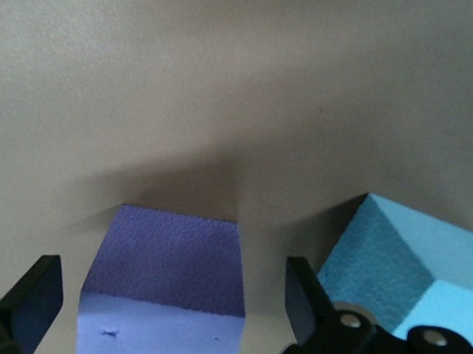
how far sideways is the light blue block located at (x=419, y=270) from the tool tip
Right by 8.7 centimeters.

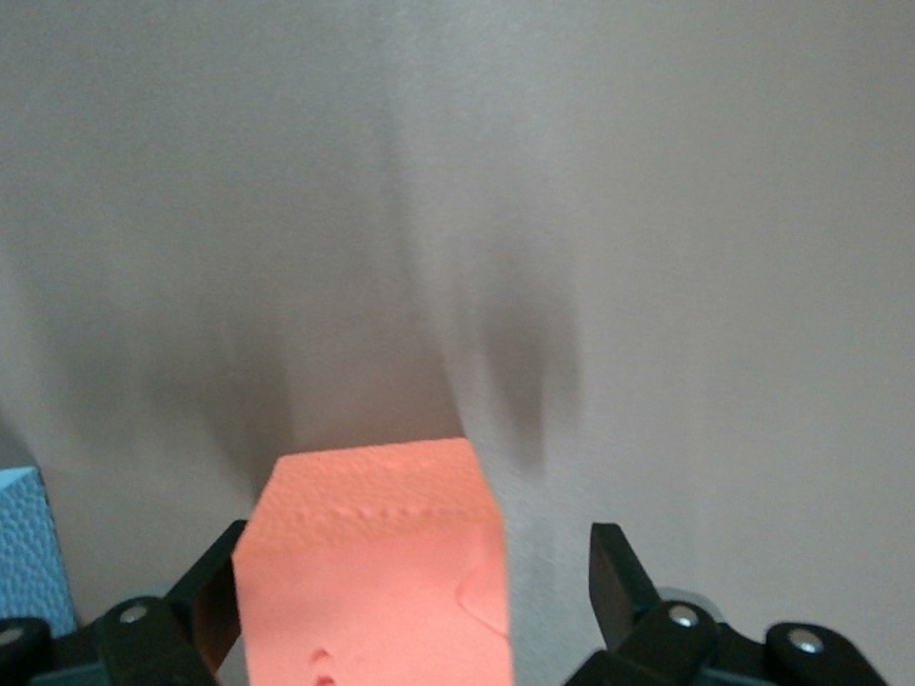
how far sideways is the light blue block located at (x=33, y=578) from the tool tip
Left by 11.3 centimeters.

